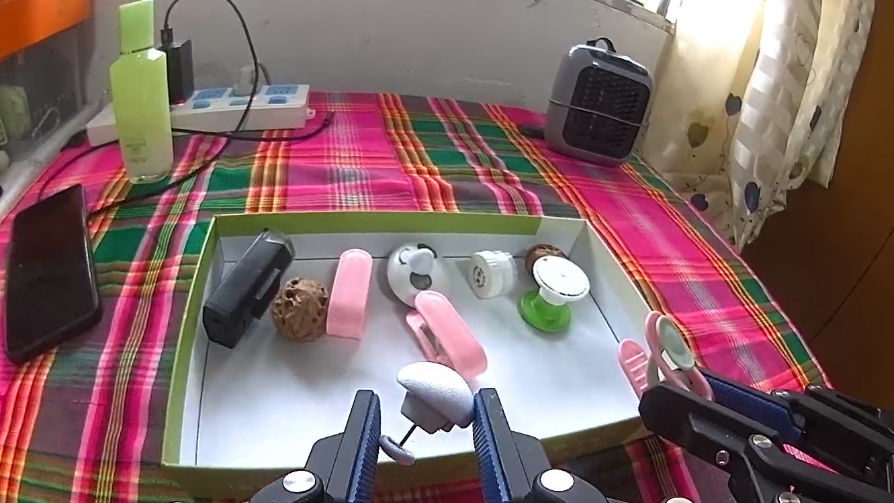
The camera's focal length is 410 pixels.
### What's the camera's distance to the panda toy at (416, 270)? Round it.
0.22 meters

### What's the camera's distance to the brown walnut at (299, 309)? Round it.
0.19 meters

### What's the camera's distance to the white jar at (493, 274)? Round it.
0.23 meters

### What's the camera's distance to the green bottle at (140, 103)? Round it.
0.24 meters

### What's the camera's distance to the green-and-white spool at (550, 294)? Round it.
0.22 meters

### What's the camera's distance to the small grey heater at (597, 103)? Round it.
0.39 meters

